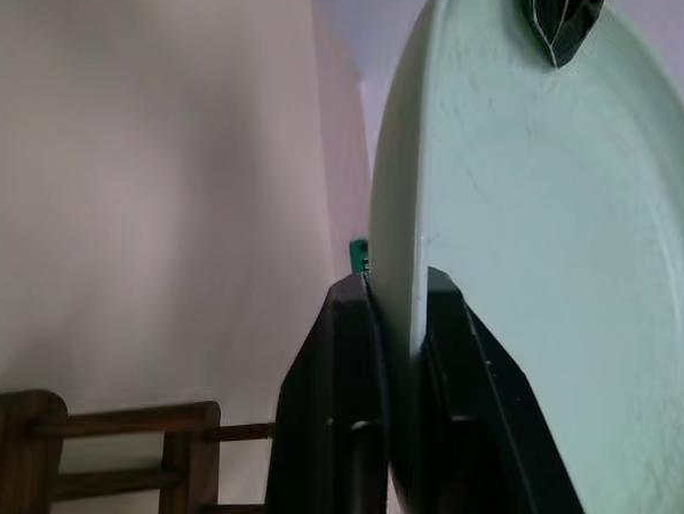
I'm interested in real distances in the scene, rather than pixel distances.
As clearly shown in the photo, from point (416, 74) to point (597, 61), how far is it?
0.407ft

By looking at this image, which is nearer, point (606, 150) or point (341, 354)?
point (341, 354)

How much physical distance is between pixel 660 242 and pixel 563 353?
8.2 cm

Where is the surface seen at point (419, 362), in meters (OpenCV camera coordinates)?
(0.011, 0.016, 0.067)

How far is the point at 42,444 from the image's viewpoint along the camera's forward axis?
6.27 inches

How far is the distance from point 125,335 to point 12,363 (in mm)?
54

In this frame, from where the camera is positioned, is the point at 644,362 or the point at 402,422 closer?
the point at 402,422

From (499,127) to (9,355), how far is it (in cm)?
19.6

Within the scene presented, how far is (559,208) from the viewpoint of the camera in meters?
0.15

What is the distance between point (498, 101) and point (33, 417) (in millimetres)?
192

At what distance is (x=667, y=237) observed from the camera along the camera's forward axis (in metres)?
0.19

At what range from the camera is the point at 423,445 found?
63mm

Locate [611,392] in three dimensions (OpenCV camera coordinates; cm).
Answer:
(9.3, 4.7, 15.6)

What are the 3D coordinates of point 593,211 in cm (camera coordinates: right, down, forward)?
(9.2, -1.7, 16.6)

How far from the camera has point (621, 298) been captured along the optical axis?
0.553 ft

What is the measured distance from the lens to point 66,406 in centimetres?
18.7

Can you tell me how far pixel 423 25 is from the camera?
8.4cm

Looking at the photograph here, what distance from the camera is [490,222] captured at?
12.8 cm

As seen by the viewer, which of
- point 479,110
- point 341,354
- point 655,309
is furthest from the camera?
point 655,309

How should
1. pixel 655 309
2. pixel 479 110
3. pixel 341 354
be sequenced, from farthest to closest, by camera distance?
1. pixel 655 309
2. pixel 479 110
3. pixel 341 354

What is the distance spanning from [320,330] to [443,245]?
0.06 metres

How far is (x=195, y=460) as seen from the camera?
0.715 feet
